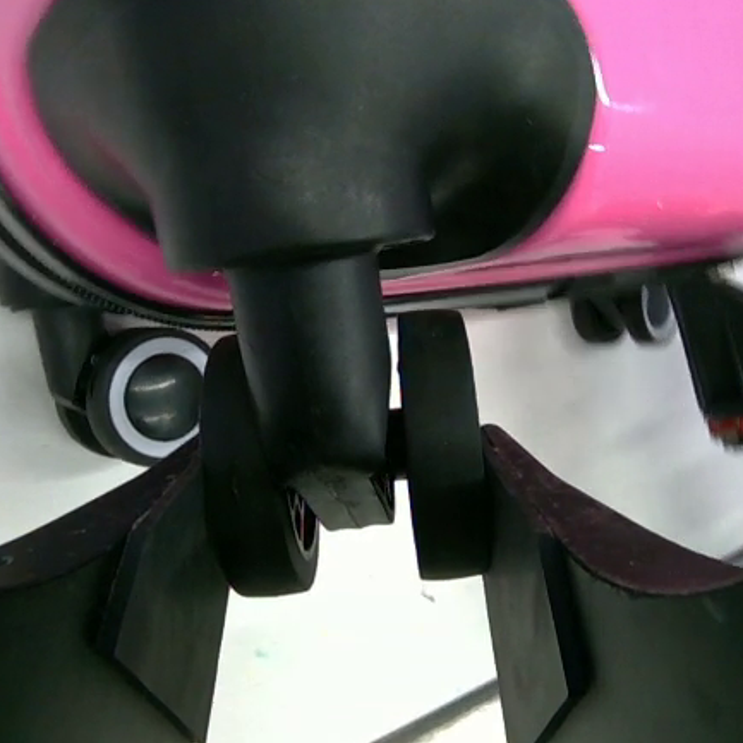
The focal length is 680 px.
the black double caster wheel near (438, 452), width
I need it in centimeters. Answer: 1.3
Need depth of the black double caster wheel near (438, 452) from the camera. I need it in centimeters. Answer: 11.9
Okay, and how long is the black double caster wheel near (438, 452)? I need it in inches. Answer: 2.0
